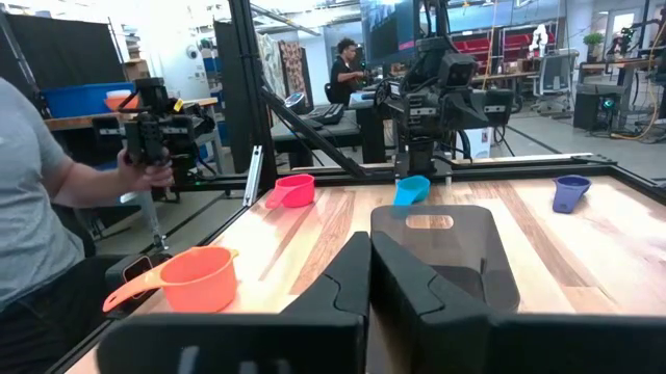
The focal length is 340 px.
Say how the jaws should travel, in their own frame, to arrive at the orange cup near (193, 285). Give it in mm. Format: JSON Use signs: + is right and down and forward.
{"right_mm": -167, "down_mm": 168, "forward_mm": 207}

